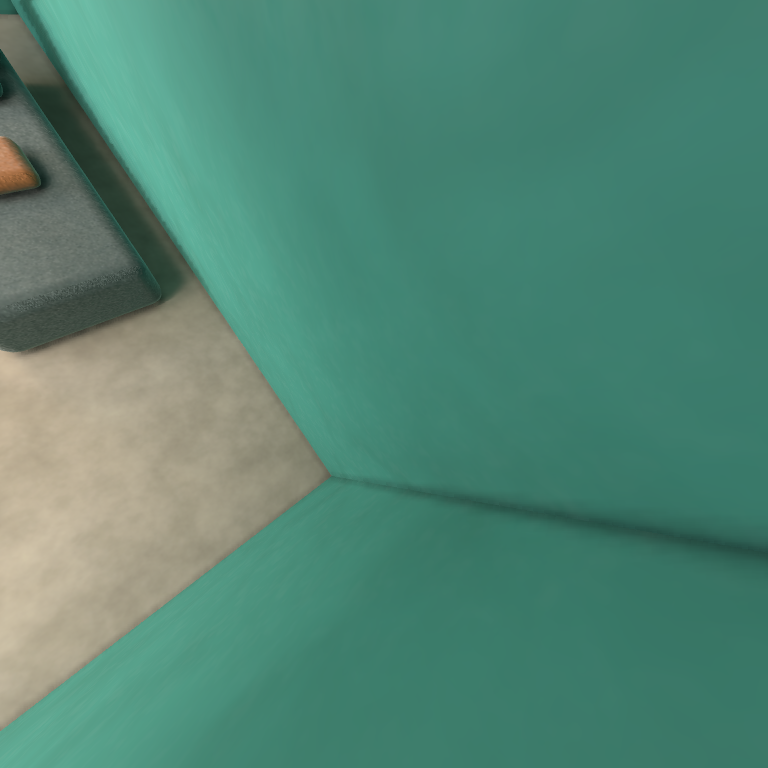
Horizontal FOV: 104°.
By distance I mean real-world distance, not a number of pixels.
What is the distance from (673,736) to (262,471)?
2.179 meters

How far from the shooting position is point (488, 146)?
0.860 feet

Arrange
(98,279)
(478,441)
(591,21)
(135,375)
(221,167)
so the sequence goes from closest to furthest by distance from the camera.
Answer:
(591,21) < (478,441) < (221,167) < (98,279) < (135,375)

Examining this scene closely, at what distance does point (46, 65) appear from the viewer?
2.276 metres

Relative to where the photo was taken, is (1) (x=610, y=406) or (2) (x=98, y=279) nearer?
(1) (x=610, y=406)

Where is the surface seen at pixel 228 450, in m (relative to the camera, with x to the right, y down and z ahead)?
(-1.066, 0.456, 2.040)

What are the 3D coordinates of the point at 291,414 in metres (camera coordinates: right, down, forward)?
(-0.675, 0.222, 2.171)

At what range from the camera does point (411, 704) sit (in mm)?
331

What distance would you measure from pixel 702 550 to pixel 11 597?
2.736 metres

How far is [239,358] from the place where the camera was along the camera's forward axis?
2.215 metres

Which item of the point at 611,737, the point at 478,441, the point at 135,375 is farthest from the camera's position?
the point at 135,375

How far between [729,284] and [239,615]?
1203mm

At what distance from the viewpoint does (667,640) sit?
0.248 meters

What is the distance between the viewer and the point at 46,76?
2256mm

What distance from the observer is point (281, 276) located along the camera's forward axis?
83.5 cm

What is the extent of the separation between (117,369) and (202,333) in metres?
0.548

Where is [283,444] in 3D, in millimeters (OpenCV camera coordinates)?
(-732, 441, 2168)

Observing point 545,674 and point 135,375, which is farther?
point 135,375

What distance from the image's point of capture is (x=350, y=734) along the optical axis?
34.4cm

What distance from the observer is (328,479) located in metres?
2.165

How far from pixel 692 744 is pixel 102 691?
1651mm

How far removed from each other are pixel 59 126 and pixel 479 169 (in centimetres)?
357.1

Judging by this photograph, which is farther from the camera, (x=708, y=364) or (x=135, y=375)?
(x=135, y=375)
